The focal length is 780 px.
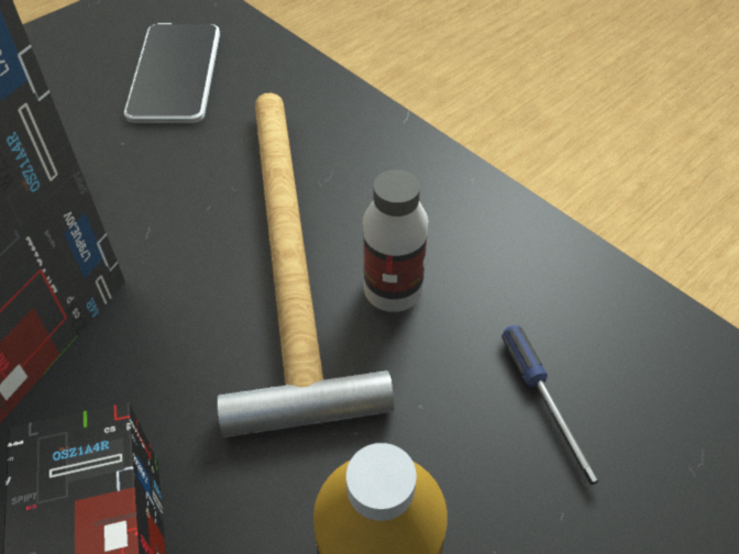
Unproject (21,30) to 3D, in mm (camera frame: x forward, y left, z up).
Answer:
(416, 182, 130)

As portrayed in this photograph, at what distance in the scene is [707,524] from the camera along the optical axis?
46.6 cm

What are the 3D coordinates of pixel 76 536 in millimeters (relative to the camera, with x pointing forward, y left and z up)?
(389, 144, -128)

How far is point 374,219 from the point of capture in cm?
50.9

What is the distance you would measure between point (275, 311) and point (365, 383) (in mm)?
104

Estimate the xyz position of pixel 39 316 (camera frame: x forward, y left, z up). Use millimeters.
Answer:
(510, 213, -25)

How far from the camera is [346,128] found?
69.5 cm

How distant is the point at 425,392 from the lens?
1.723 feet

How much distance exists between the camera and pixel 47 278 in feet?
1.655

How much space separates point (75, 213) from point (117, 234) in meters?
0.110

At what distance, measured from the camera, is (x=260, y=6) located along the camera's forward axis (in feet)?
7.903

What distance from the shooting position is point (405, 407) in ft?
1.701

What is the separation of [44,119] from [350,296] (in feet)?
0.775

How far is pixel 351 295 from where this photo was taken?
57.7 cm

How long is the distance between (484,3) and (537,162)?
72.5cm

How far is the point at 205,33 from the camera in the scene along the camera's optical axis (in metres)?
0.769

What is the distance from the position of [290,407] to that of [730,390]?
0.300 metres
